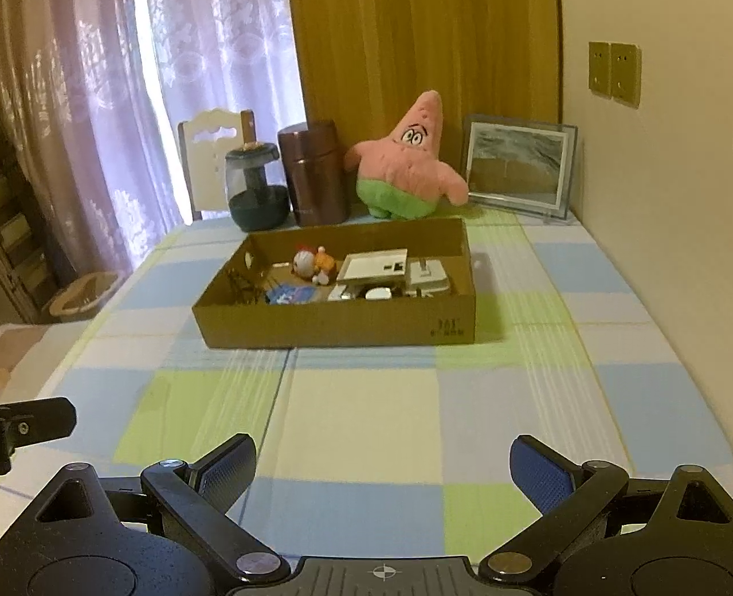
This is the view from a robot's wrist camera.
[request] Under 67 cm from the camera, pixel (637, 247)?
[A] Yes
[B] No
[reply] [A]
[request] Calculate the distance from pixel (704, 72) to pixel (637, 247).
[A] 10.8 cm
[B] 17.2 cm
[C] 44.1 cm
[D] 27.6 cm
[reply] [D]
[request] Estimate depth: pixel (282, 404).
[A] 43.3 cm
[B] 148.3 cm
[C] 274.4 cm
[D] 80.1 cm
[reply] [A]
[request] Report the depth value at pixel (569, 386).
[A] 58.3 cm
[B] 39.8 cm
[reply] [B]
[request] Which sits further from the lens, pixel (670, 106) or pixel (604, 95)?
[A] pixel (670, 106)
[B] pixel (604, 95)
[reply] [B]
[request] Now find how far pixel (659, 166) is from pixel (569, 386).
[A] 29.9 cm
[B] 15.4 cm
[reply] [A]
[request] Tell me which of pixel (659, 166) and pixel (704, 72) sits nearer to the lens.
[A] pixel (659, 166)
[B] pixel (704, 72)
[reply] [B]
